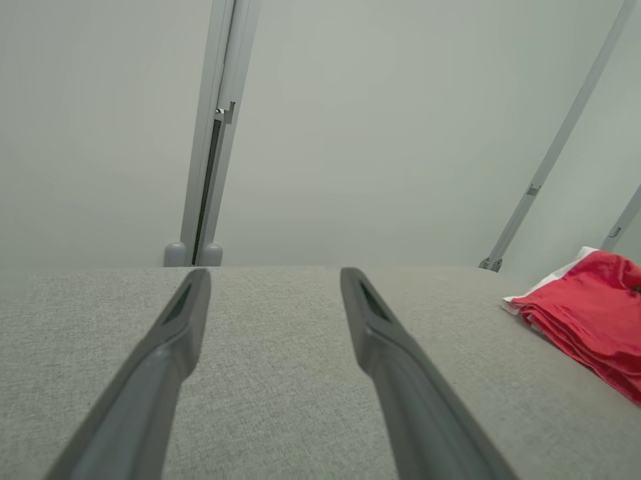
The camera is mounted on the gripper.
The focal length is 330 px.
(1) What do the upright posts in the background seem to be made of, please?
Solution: They seem to be made of metal, possibly aluminium.
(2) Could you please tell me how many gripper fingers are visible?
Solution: Two gripper fingers
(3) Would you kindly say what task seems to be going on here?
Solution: The gripper seems to be handling or folding a piece of cloth on the flat surface.
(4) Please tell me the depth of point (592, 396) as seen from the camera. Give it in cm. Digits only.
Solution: 28.0
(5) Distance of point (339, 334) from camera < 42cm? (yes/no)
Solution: yes
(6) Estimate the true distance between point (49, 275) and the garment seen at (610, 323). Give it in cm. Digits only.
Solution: 52.6
